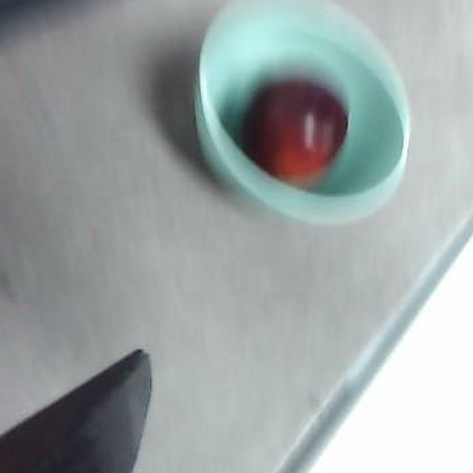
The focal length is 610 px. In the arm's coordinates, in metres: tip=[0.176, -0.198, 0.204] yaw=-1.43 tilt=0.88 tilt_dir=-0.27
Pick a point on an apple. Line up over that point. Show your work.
Apple: pixel (294, 122)
Going straight down, the gripper lands at: (150, 438)
Offset right in the image ≈ 0.043 m
Offset up in the image ≈ 0.146 m
Image right, in the arm's axes = (cos(yaw), sin(yaw)) = (cos(-1.43), sin(-1.43)) = (0.140, -0.990)
Image up, in the arm's axes = (-sin(yaw), cos(yaw)) = (0.990, 0.140)
Move = offset right × image right + offset up × image up = 0.043 × (0.140, -0.990) + 0.146 × (0.990, 0.140) = (0.151, -0.022) m
Target = tip + move = (0.176, -0.198) + (0.151, -0.022) = (0.327, -0.220) m
Distance to move = √(0.151² + (-0.022)²) = 0.153 m
Lined up before moving (within 0.02 m)? 0.153 ≥ 0.02, so no
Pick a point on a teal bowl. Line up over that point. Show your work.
Teal bowl: pixel (269, 35)
Going straight down, the gripper lands at: (150, 438)
Offset right in the image ≈ 0.032 m
Offset up in the image ≈ 0.208 m
Image right, in the arm's axes = (cos(yaw), sin(yaw)) = (cos(-1.43), sin(-1.43)) = (0.140, -0.990)
Image up, in the arm's axes = (-sin(yaw), cos(yaw)) = (0.990, 0.140)
Move = offset right × image right + offset up × image up = 0.032 × (0.140, -0.990) + 0.208 × (0.990, 0.140) = (0.210, -0.003) m
Target = tip + move = (0.176, -0.198) + (0.210, -0.003) = (0.386, -0.201) m
Distance to move = √(0.210² + (-0.003)²) = 0.210 m
Lined up before moving (within 0.02 m)? 0.210 ≥ 0.02, so no
